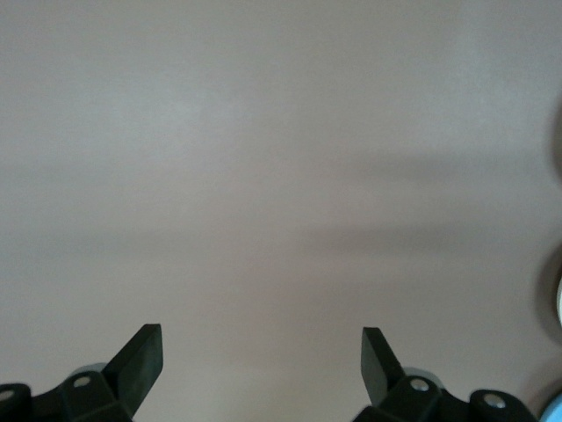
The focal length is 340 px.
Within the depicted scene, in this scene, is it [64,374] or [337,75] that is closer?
[337,75]

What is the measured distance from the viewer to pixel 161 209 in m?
0.451

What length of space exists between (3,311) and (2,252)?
9.0cm

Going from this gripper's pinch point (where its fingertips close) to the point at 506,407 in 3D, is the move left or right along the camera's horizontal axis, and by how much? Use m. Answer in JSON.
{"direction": "right", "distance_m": 0.071}

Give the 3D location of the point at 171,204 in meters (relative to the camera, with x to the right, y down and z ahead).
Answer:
(-0.148, -0.014, 0.449)

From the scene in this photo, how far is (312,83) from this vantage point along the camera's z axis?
407 millimetres

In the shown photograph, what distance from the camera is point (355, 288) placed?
18.18 inches

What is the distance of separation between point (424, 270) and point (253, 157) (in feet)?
0.897

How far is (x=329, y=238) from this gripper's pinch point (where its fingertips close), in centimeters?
29.1

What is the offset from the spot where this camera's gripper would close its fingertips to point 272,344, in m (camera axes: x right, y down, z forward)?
(-0.006, 0.123, 0.322)

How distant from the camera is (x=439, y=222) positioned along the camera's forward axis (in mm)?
446

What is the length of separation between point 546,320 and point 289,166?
411 mm

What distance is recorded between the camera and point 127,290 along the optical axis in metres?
0.472

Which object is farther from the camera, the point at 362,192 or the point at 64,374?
the point at 64,374

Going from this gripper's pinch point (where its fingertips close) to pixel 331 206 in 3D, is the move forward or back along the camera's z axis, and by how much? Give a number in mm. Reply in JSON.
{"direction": "forward", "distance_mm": 280}

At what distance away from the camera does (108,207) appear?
0.448 metres

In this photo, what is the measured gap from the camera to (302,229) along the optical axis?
0.456 meters

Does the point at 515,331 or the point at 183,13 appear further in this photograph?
the point at 515,331

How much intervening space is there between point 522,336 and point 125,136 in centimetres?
59.4

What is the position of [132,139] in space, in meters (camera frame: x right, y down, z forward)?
(-0.190, -0.094, 0.424)

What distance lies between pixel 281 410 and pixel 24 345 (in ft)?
1.291

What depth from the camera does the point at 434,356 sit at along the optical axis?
0.479 metres

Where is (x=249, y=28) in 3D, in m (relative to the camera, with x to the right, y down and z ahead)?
(-0.040, -0.219, 0.398)

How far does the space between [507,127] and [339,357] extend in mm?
373

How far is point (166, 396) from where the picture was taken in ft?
1.660
